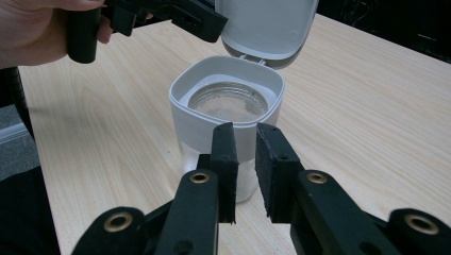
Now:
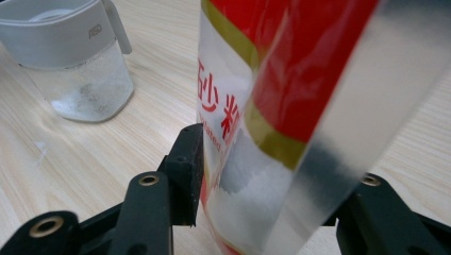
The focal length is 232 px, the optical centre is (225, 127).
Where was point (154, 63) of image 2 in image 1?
[279, 124]
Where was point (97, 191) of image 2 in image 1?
out of view
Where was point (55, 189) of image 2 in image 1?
out of view
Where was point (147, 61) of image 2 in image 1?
hidden
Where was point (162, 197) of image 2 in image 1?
on the gripper
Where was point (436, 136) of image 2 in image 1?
out of view
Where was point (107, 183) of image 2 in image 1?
out of view
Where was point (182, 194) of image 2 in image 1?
on the gripper
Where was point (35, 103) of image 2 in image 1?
[159, 155]
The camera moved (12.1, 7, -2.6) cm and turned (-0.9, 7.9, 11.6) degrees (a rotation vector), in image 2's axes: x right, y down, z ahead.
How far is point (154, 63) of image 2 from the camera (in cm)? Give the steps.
Match in image 1: (279, 124)
Lens distortion: small
With the camera's turn undone = (279, 124) rotated by (0.9, -7.9, -11.6) degrees = (244, 113)
Parallax in x = 244 - 154 = 90 px
Pixels from centre = 244 - 225 = 19 px
Depth = (focal length × move right - pixels from centre × move ahead) / parallax = (232 × 12.1 - 19 × (-2.6)) / 90 = (2807.2 - (-49.4)) / 90 = 2856.6 / 90 = 31.7 cm
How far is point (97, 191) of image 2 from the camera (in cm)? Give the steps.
Match in image 1: out of view, so can't triangulate
Depth by eye ≈ 18.5 cm
